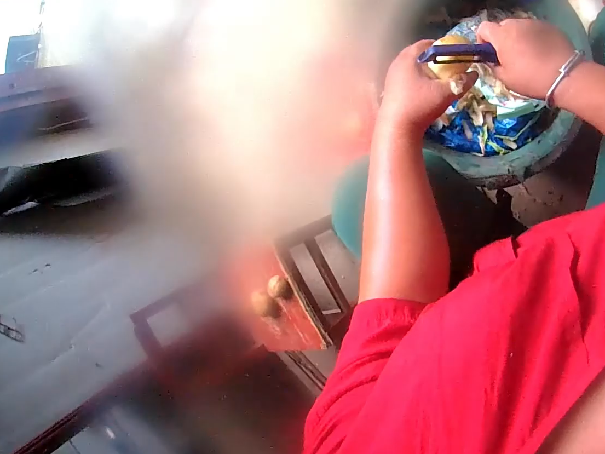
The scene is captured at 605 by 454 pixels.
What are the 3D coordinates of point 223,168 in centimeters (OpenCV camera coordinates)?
(-22.7, -15.7, 92.1)

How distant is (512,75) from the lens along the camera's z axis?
25.1 centimetres

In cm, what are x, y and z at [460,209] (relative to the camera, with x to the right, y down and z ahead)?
(21.1, -2.2, 41.8)

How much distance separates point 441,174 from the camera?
0.42 meters

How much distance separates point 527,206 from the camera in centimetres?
64.2

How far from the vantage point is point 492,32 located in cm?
24.8

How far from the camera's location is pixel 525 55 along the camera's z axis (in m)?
0.23

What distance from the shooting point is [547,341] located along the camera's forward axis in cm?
13.7

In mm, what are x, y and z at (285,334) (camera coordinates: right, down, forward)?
(-56, 277, 856)

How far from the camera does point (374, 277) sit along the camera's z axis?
1.023ft

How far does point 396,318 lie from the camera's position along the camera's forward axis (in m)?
0.28

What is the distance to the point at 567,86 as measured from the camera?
0.20 metres
